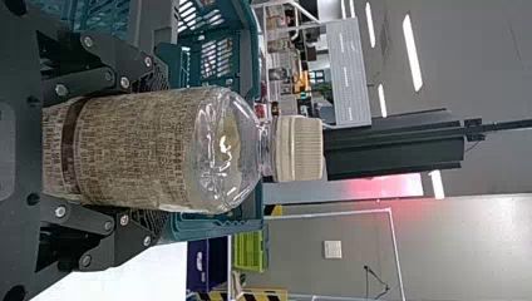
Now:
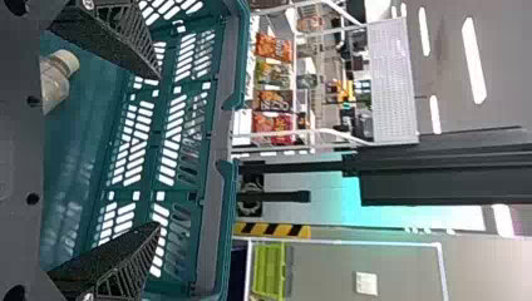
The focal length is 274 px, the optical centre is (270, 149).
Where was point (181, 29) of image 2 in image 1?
[201, 37]
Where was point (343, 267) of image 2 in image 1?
[312, 238]
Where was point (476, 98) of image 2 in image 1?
[415, 86]
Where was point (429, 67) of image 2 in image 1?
[376, 58]
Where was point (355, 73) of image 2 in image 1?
[309, 63]
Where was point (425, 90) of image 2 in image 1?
[374, 80]
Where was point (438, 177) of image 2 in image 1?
[388, 151]
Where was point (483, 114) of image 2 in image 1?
[421, 100]
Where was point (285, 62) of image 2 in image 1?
hidden
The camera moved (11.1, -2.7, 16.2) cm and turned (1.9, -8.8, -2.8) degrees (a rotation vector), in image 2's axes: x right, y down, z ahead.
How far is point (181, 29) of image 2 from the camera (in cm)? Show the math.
In image 1: (201, 37)
Lens distortion: small
With the camera's turn undone = (201, 37) rotated by (-1.9, 8.8, 2.8) degrees = (250, 48)
Disparity in x = 250 - 181 = 69 px
Pixels from centre = 250 - 270 = -20 px
Depth = (focal length * move right - pixels from centre * move ahead) / disparity = (274 * 11.1 - (-20) * 16.2) / 69 = (3041.4 - (-324)) / 69 = 3365.4 / 69 = 48.8 cm
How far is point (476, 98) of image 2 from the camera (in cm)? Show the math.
In image 1: (415, 86)
Lens distortion: small
With the camera's turn undone = (415, 86) rotated by (-1.9, 8.8, 2.8) degrees = (476, 98)
Disparity in x = 476 - 476 = 0 px, too small to triangulate
Depth by eye ~ 366.4 cm
